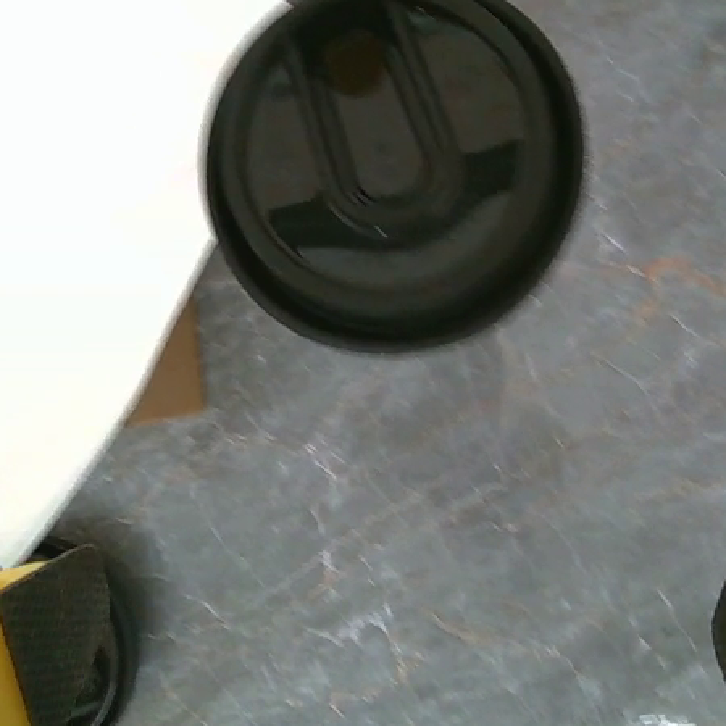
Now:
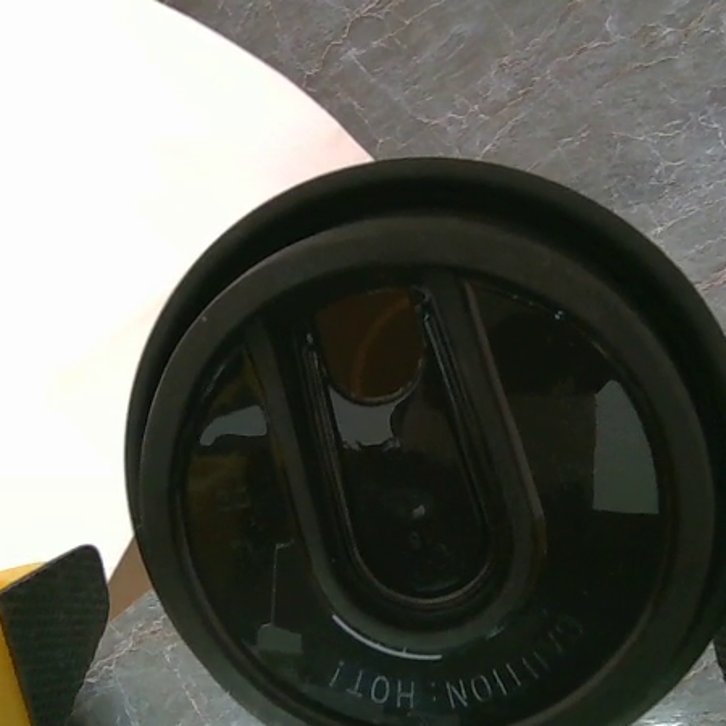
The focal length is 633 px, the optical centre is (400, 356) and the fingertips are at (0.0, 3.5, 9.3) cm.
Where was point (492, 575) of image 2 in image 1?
[427, 174]
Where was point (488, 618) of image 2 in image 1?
[427, 199]
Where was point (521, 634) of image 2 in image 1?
[447, 208]
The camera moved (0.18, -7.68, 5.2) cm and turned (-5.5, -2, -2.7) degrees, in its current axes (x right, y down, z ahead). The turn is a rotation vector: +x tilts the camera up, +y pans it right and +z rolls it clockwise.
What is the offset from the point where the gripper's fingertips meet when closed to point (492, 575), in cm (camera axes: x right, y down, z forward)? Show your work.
In image 1: (427, 174)
Lens distortion: small
Without the rotation = (427, 174) rotated by (5.5, 2, 2.7) degrees = (461, 108)
Shift in y = 108 - 575 = -467 px
Pixels from centre = 108 - 356 = -248 px
Depth = (focal length * move down - pixels from centre * move ahead) / shift = (633 * (-7.68) - (-248) * 5.2) / (-467) = (-4861.44 - (-1289.6)) / (-467) = -3571.84 / (-467) = 7.6 cm
Right of the camera = (x - centre x) * depth / focal length = (492 - 400) * 7.6 / 633 = 1.1 cm
Down from the camera = (y - centre y) * depth / focal length = (575 - 356) * 7.6 / 633 = 2.6 cm
From the fingertips = (right, down, depth) - fingertips = (1.1, 2.6, 7.6) - (0.0, 3.5, 9.3) = (1.1, -0.9, -1.7) cm
If I closed now, would that point be between the fingertips? maybe
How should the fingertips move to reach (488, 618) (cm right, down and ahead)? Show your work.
In image 1: (427, 199)
Lens distortion: small
Without the rotation = (427, 199) rotated by (5.5, 2, 2.7) degrees = (459, 134)
Shift in y = 134 - 618 = -484 px
Pixels from centre = 134 - 356 = -222 px
Depth = (focal length * move down - pixels from centre * move ahead) / shift = (633 * (-7.68) - (-222) * 5.2) / (-484) = (-4861.44 - (-1154.4)) / (-484) = -3707.04 / (-484) = 7.7 cm
Right of the camera = (x - centre x) * depth / focal length = (488 - 400) * 7.7 / 633 = 1.1 cm
Down from the camera = (y - centre y) * depth / focal length = (618 - 356) * 7.7 / 633 = 3.2 cm
From the fingertips = (right, down, depth) - fingertips = (1.1, 3.2, 7.7) - (0.0, 3.5, 9.3) = (1.1, -0.3, -1.6) cm
If I closed now, would that point be between the fingertips? maybe
